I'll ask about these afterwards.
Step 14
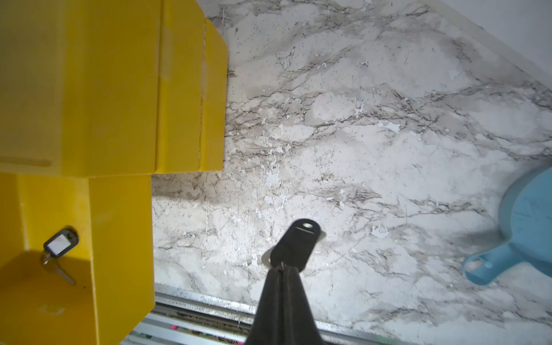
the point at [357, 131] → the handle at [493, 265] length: 24.7 cm
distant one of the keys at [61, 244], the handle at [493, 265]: the handle
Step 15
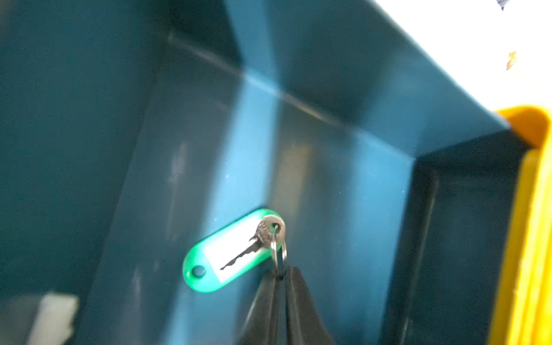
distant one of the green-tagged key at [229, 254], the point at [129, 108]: the green-tagged key at [229, 254]
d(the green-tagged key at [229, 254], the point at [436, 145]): 12.2 cm
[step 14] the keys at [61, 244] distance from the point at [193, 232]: 17.0 cm
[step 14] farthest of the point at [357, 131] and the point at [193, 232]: the point at [193, 232]
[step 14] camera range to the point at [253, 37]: 33.5 cm
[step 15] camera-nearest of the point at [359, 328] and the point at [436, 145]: the point at [436, 145]
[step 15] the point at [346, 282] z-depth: 12.2 cm
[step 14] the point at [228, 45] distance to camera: 34.3 cm
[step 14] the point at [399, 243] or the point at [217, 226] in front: the point at [399, 243]
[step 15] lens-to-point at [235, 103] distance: 9.1 cm
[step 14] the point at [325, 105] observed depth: 31.7 cm
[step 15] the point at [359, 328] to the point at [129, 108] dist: 16.8 cm
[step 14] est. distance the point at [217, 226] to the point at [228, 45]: 30.5 cm
